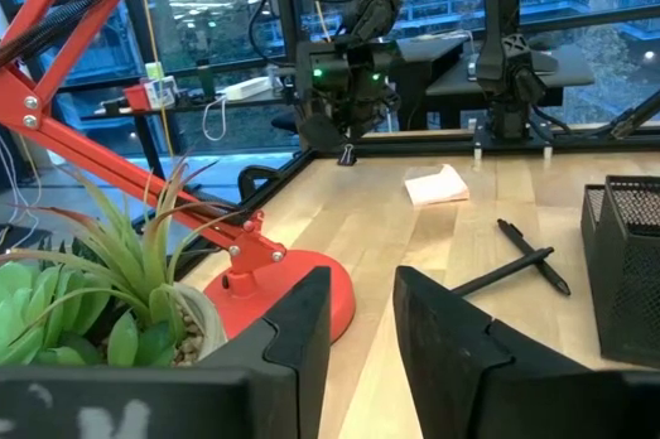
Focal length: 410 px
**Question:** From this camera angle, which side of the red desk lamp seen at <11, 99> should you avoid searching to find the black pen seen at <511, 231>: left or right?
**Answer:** left

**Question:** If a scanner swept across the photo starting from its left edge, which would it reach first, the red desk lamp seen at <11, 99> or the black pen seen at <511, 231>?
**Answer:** the red desk lamp

